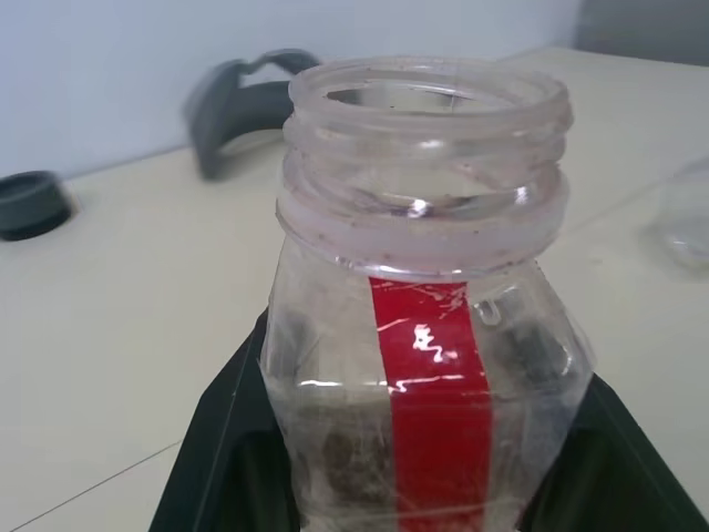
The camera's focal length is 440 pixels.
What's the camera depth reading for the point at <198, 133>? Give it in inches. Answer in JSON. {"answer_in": 17}
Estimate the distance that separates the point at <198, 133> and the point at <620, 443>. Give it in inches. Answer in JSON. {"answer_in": 18}
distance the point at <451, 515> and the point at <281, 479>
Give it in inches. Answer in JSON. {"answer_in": 1}
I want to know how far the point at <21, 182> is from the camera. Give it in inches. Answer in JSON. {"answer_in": 16}
